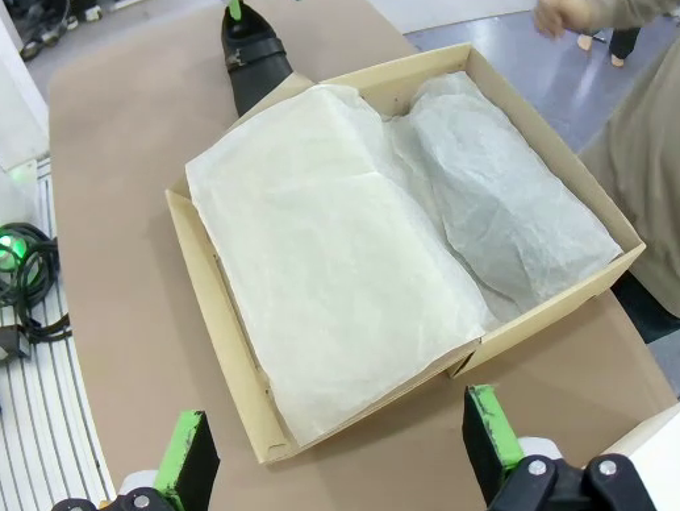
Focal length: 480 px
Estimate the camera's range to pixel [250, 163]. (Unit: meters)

0.424 meters.

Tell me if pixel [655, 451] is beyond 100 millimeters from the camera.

Yes.

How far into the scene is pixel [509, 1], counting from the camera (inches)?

76.0 inches.

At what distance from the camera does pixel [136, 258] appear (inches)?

21.9 inches.

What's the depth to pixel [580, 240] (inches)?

15.6 inches.

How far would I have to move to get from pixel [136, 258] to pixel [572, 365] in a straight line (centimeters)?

50.7 centimeters.

